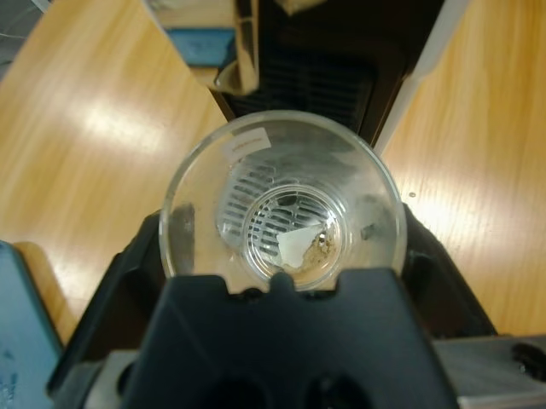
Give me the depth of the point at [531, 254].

About 16.4 centimeters

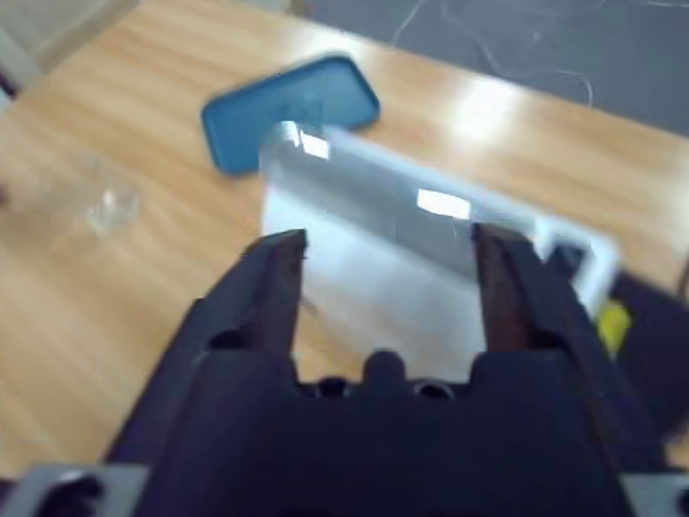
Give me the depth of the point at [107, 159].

About 63.3 centimeters

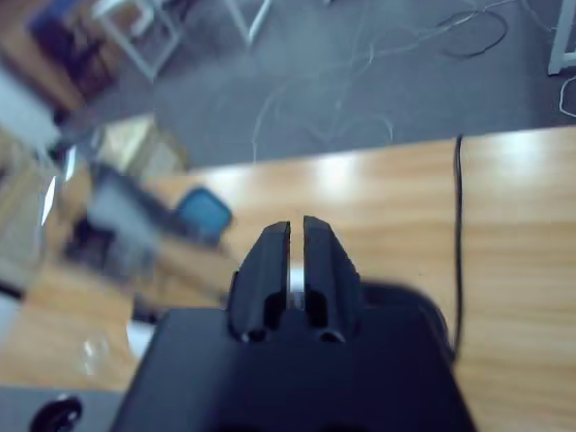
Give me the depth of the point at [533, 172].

About 41.1 centimeters

